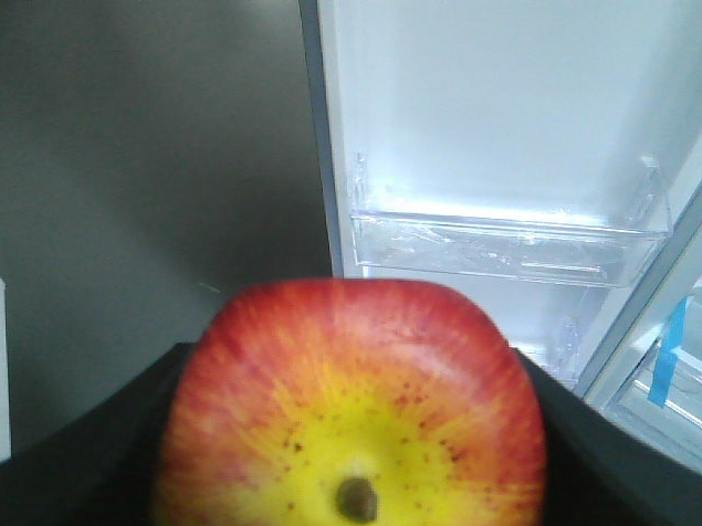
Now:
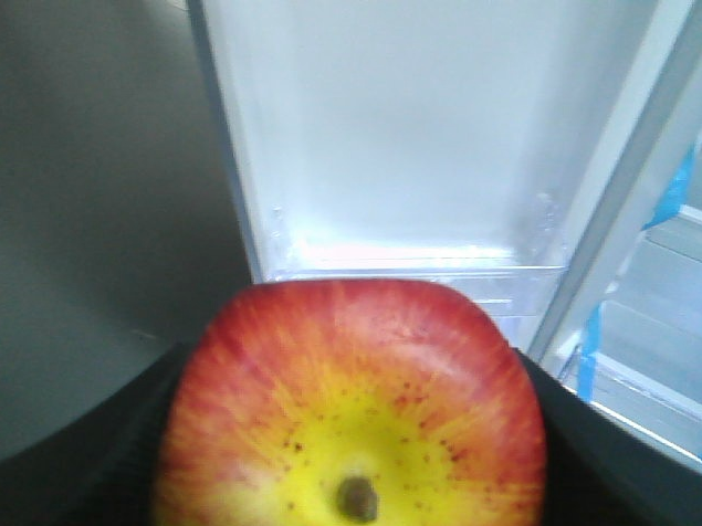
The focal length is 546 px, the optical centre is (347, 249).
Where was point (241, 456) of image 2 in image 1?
moved
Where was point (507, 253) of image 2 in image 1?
[599, 221]
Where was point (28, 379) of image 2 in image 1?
[98, 319]
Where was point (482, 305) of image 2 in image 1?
[567, 272]
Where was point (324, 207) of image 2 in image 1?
[409, 154]
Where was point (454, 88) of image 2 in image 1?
[568, 28]
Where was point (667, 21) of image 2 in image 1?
out of view
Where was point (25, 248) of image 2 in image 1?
[104, 197]
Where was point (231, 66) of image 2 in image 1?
out of view
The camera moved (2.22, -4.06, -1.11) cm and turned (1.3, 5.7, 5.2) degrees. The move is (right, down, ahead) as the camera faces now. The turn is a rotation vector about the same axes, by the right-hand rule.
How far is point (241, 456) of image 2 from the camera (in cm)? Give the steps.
Same point in image 1: it moved, so can't triangulate
Depth ~ 8.2 cm
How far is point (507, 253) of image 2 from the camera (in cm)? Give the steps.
Same point in image 1: (599, 221)
Lens distortion: small
With the camera's turn undone = (599, 221) rotated by (-1.3, -5.7, -5.2) degrees = (533, 215)
Parallax in y = 215 - 253 = -38 px
Pixels from centre = 215 - 249 = -34 px
Depth = (focal length * move down - pixels from centre * move ahead) / parallax = (546 * (-4.06) - (-34) * (-1.11)) / (-38) = (-2216.76 - 37.74) / (-38) = -2254.5 / (-38) = 59.3 cm
